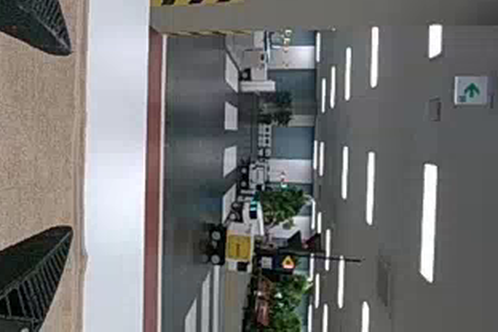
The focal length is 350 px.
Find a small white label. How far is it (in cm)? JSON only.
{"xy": [471, 86], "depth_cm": 270.3}
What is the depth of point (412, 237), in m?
4.266
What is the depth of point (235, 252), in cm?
546.5
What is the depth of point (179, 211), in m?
3.903
